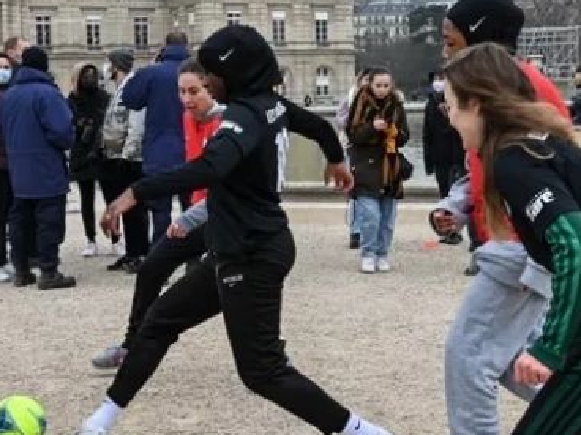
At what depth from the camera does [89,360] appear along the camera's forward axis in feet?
22.2

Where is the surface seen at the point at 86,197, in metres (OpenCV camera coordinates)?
(-1.83, -0.18, 10.69)

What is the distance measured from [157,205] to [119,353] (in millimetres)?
3000

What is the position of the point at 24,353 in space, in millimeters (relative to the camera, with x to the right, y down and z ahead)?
(-1545, 794, 6930)

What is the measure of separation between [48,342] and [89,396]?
1284 millimetres

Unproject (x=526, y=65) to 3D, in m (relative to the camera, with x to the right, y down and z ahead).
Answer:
(0.78, -0.51, 4.01)

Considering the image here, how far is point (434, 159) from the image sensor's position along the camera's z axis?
11.1m

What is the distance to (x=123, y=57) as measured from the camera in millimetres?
9710

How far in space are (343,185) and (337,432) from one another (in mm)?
1114

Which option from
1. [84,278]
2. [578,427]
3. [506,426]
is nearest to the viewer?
[578,427]

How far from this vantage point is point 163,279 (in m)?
6.27

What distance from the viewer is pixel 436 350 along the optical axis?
272 inches

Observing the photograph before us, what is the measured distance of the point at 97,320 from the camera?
782 centimetres

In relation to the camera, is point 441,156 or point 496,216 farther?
point 441,156

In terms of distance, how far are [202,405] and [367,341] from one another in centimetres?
163

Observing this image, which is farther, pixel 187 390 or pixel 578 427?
pixel 187 390

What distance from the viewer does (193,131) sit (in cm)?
787

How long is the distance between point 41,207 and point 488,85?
601 centimetres

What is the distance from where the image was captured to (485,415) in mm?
4281

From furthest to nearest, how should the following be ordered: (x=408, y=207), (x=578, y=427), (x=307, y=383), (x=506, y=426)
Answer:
(x=408, y=207), (x=506, y=426), (x=307, y=383), (x=578, y=427)

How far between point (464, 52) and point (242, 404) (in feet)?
9.06

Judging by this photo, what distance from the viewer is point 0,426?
16.2 feet

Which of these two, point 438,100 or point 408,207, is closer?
point 438,100
